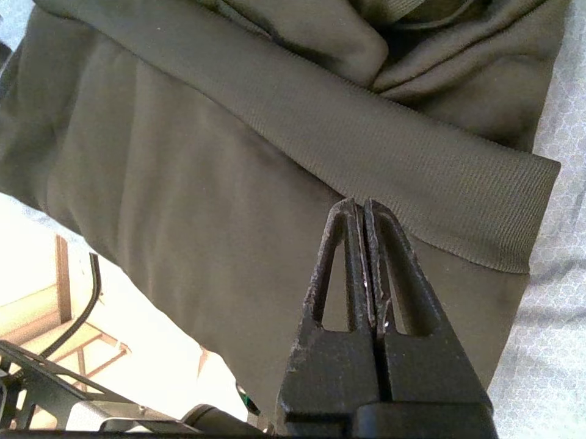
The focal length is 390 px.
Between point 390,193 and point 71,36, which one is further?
point 71,36

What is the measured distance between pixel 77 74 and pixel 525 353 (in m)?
0.384

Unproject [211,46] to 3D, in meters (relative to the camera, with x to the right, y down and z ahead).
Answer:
(-0.049, -0.106, 0.245)

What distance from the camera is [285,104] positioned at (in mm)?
227

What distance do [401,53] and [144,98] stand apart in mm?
184

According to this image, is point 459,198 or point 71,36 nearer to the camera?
point 459,198

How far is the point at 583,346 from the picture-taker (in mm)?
216

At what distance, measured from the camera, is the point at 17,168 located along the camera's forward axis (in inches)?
14.66

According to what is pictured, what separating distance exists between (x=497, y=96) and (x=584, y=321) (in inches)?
5.58

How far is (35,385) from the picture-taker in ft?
1.636

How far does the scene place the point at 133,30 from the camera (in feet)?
0.889

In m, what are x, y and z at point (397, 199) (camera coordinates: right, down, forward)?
(0.054, -0.010, 0.198)

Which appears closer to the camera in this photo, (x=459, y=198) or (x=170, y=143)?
(x=459, y=198)

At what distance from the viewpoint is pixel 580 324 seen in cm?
21.4

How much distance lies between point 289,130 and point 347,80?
0.140ft

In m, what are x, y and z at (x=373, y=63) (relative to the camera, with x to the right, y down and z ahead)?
(0.042, -0.080, 0.199)

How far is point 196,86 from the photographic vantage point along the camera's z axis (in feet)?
0.848

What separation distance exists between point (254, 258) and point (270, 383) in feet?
0.267

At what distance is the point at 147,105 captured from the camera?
0.287m

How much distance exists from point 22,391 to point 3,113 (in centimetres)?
34.9

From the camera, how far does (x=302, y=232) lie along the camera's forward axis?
243 millimetres
